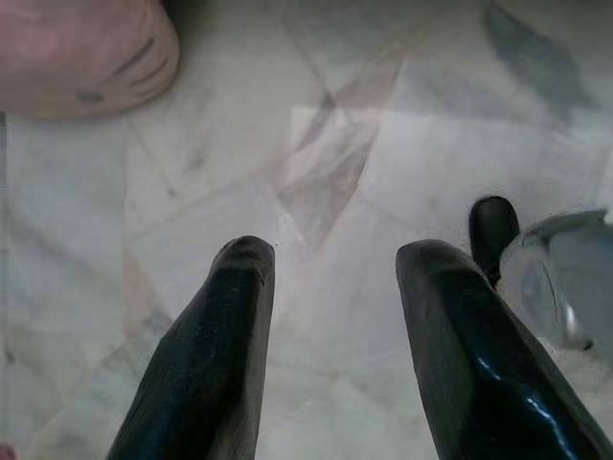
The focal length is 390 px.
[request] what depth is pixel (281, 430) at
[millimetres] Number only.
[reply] 694
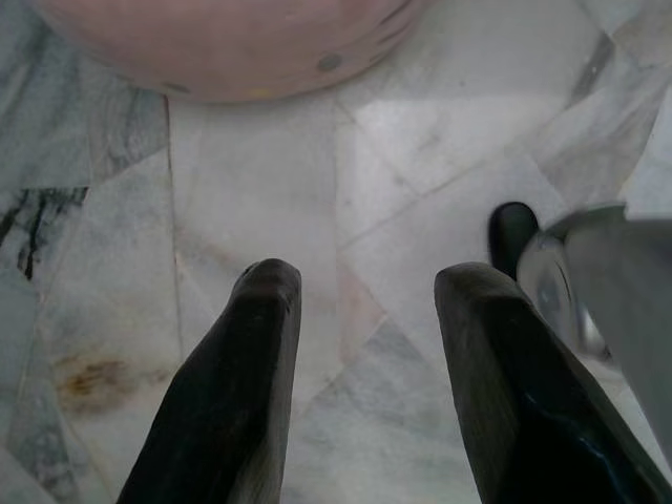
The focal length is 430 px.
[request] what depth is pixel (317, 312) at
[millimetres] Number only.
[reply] 659
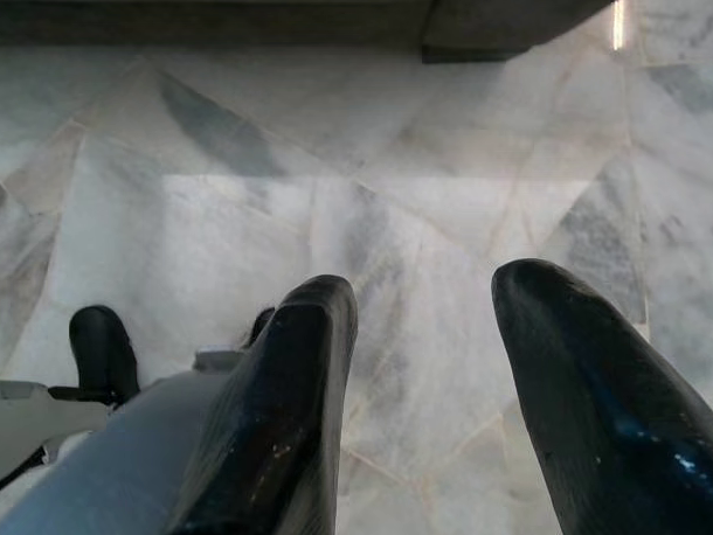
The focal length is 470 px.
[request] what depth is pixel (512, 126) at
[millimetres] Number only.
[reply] 658
